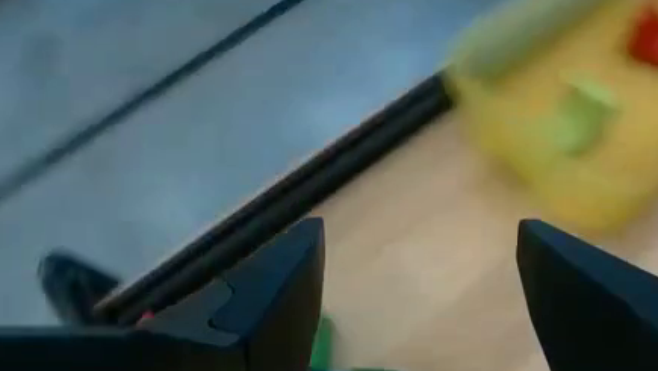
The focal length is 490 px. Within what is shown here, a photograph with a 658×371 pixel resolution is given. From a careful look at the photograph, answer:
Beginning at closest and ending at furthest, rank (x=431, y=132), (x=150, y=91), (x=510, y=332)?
1. (x=510, y=332)
2. (x=431, y=132)
3. (x=150, y=91)

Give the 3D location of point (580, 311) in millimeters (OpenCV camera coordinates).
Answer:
(41, 20, 77)

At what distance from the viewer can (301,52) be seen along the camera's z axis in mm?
1536

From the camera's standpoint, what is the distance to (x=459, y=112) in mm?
321

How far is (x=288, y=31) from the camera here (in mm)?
1601

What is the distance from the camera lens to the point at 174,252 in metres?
0.31

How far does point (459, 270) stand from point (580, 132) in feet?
0.36

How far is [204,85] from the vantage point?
5.161ft

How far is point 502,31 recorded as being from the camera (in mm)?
281

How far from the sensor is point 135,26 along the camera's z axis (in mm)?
1812

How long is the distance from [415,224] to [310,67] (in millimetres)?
1271

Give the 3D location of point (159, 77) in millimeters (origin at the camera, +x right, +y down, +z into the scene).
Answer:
(-556, -357, 1641)

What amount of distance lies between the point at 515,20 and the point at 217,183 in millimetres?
1181

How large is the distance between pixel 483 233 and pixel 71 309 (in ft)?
0.77

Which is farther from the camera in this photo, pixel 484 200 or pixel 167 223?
pixel 167 223

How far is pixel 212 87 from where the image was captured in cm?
156.1

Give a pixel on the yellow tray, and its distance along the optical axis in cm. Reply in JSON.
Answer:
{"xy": [602, 109], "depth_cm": 26.8}

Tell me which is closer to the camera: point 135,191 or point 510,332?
point 510,332
